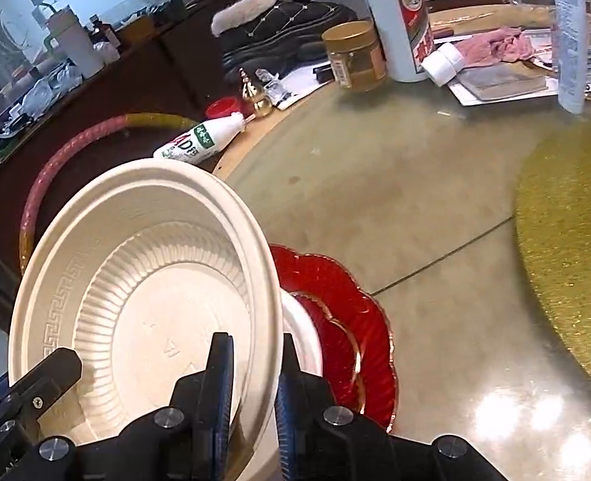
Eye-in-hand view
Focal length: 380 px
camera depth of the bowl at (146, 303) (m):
0.174
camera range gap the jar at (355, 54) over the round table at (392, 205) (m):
0.068
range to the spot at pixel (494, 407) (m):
0.216
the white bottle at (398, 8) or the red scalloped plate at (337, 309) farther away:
white bottle
